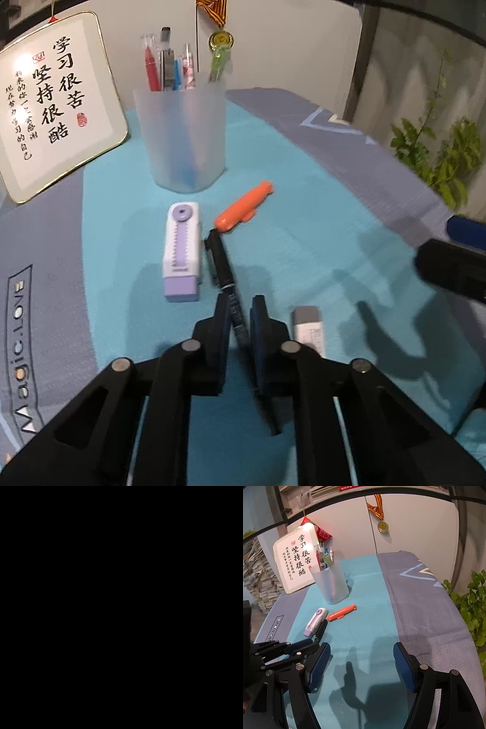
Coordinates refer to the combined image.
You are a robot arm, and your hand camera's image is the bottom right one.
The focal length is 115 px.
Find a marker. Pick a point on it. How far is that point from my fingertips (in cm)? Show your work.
Where the fingertips would meet: pixel (363, 645), depth ≈ 12.9 cm
Marker: pixel (342, 612), depth ≈ 24.4 cm
Ahead = object depth - fingertip depth = 24.4 - 12.9 = 11.5 cm
Right of the fingertips ≈ -4.4 cm
Down from the fingertips ≈ -3.9 cm
Straight-line distance = √(ahead² + right² + down²) = √(11.5² + (-4.4)² + (-3.9)²) = 12.9 cm
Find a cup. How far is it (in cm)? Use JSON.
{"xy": [331, 585], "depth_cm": 24.5}
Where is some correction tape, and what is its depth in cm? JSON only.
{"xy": [316, 622], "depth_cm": 23.2}
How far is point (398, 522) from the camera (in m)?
0.445
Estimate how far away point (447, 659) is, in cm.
13.5
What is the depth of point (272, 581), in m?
0.852
